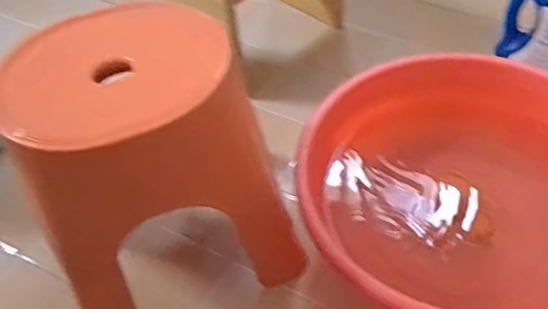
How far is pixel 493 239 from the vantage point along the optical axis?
795mm

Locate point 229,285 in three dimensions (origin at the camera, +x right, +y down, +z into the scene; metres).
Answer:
(-0.062, 0.190, 0.801)

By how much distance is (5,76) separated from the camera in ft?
2.115

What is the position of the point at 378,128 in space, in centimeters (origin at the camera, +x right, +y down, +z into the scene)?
(17.0, -4.0, 89.3)

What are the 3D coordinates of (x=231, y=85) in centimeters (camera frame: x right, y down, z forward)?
(-4.5, -7.5, 62.1)

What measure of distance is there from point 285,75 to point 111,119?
1.849 ft

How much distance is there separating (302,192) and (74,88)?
0.294 metres

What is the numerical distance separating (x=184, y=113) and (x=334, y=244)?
0.248 m

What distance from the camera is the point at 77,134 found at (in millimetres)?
588

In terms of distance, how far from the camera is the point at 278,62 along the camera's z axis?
3.637 feet

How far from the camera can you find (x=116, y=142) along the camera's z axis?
0.569m

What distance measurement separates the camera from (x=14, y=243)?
1.054 m

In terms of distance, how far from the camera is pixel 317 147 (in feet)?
2.712

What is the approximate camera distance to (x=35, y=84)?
2.065 ft

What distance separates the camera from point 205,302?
31.01 inches
